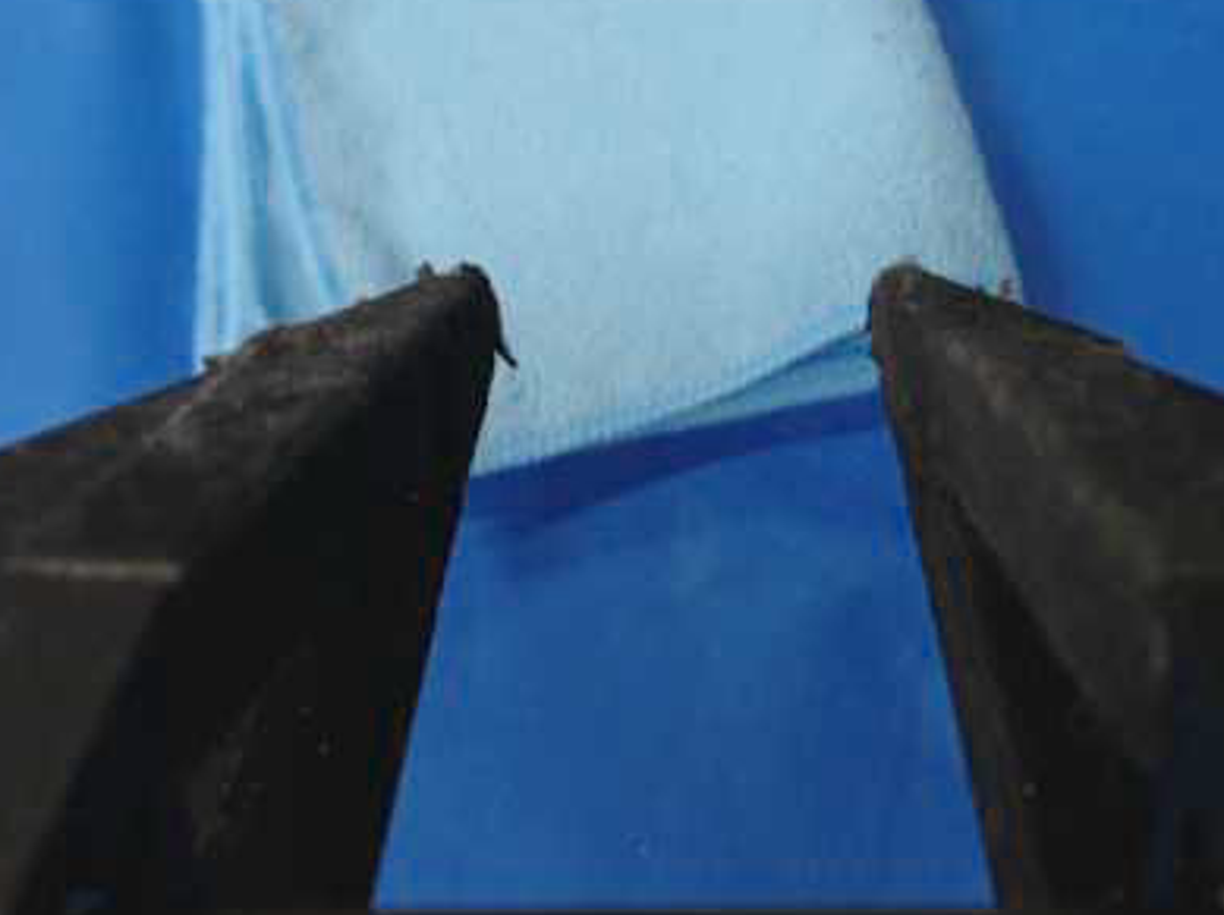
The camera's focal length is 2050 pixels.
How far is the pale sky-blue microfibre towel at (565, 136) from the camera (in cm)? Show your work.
Actual size ≈ 14.8 cm
Endpoints: (202, 211), (945, 59)
Apparent size = √((945 - 202)² + (211 - 59)²) = 758 px
Distance = focal length × actual size / apparent size = 2050 × 14.8 / 758 = 40.0 cm
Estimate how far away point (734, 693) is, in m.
0.33
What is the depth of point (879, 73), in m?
0.40
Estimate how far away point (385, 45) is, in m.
0.41
